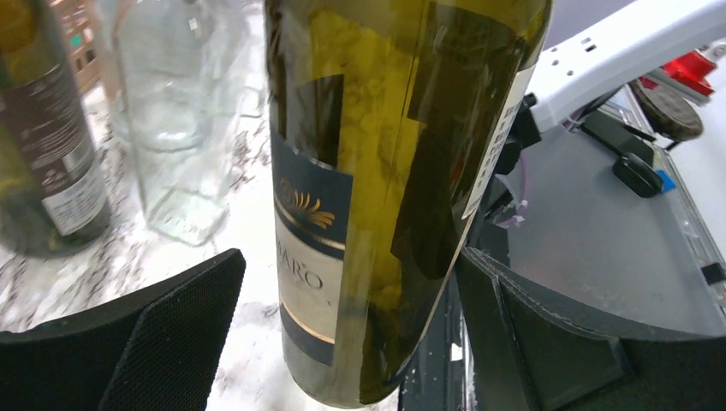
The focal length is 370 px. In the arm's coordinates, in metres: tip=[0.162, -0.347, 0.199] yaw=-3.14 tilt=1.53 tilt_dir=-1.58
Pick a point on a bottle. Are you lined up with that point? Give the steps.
Bottle: pixel (399, 74)
Spot straight below the gripper: (274, 371)
Offset right in the picture ≈ -0.018 m (measured parallel to the ground, though from here the point appears right of the landing spot)
Offset up in the picture ≈ -0.013 m (measured parallel to the ground, though from here the point appears above the landing spot)
Picture right, in the arm's axes = (cos(yaw), sin(yaw)) = (cos(-3.14), sin(-3.14)) = (-1.000, -0.002)
Picture up, in the arm's axes = (-sin(yaw), cos(yaw)) = (0.002, -1.000)
Move = offset right · picture right + offset up · picture up = -0.018 · (-1.000, -0.002) + (-0.013) · (0.002, -1.000) = (0.018, 0.013) m
Goal = tip + move = (0.162, -0.347) + (0.018, 0.013) = (0.180, -0.334) m
Distance to move = √(0.018² + 0.013²) = 0.022 m
Lined up (within 0.02 m)? 0.022 ≥ 0.02, so no
